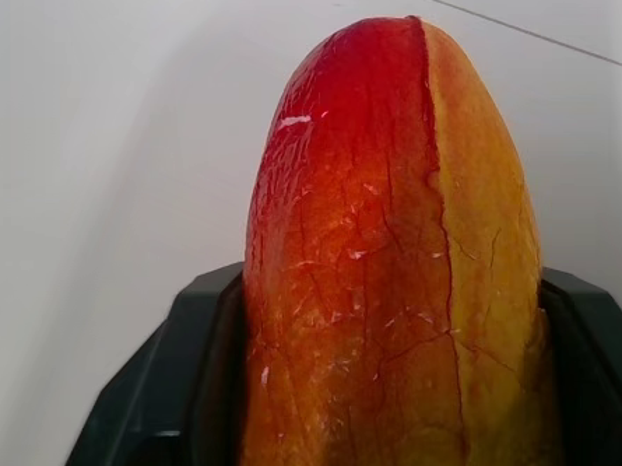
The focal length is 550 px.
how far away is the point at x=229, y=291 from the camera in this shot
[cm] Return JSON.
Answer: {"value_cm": 7.8}
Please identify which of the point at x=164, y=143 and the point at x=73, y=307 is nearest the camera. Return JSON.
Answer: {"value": "point at x=73, y=307"}
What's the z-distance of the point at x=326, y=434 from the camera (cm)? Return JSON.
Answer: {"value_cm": 6.0}
